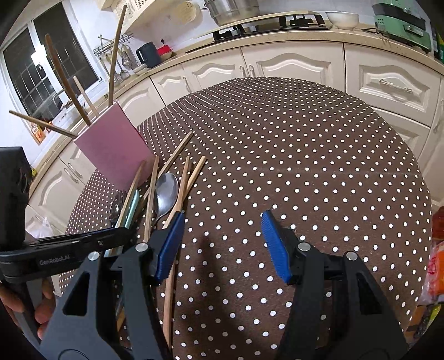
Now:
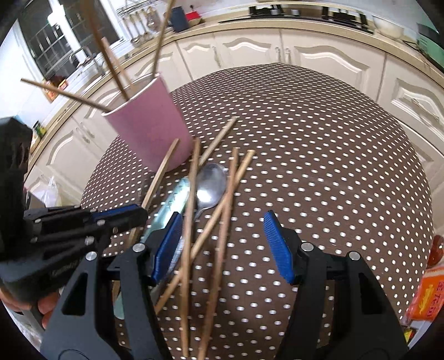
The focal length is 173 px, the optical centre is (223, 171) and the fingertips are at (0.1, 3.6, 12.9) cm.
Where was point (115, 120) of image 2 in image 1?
[81, 145]
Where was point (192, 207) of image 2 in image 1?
[151, 216]
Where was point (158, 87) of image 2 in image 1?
[116, 111]
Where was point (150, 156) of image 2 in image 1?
[117, 177]
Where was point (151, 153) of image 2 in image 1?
[118, 174]
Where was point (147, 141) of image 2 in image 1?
[111, 163]
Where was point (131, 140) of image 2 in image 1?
[98, 162]
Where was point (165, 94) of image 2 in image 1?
[124, 117]
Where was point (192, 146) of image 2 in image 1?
[153, 163]
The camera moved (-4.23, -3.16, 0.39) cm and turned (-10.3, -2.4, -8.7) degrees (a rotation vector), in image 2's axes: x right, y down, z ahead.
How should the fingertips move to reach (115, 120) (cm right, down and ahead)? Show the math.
In image 1: (81, 145)
Lens distortion: too large to triangulate
Depth by eye ≈ 14.7 cm
Right of the camera ≈ -11.1 cm
Down from the camera ≈ -5.3 cm
Offset = (right, down, depth) - fingertips = (-11.1, -5.3, 14.7) - (0.1, 3.6, 12.9) = (-11.2, -8.9, 1.8) cm
If I closed now, would that point be between the fingertips? no
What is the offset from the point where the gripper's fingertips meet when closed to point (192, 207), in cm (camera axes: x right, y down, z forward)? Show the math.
In image 1: (151, 216)
Lens distortion: too large to triangulate
Depth by eye ≈ 16.8 cm
Right of the camera = (x - centre x) · depth / focal length = (192 - 223) · 16.8 / 173 = -3.0 cm
Down from the camera = (y - centre y) · depth / focal length = (207 - 171) · 16.8 / 173 = 3.5 cm
Offset = (right, down, depth) - fingertips = (-3.0, 3.5, 16.8) - (0.1, 3.6, 12.9) = (-3.1, -0.1, 3.9) cm
If I closed now, would that point be between the fingertips? no
